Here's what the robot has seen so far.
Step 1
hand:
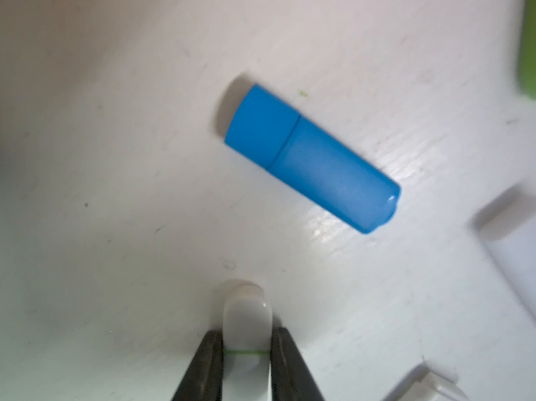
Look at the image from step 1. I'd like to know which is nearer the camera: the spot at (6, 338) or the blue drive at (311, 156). blue drive at (311, 156)
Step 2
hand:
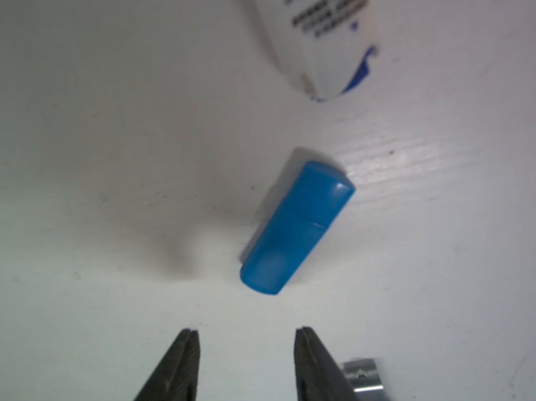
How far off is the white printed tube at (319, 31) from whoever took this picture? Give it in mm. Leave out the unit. 47
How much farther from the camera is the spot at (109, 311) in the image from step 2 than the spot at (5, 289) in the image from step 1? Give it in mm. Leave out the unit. 37
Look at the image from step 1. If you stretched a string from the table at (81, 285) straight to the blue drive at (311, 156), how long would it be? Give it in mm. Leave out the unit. 83
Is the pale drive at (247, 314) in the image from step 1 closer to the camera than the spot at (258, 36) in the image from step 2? no
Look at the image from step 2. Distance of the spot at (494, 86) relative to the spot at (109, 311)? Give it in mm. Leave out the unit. 157
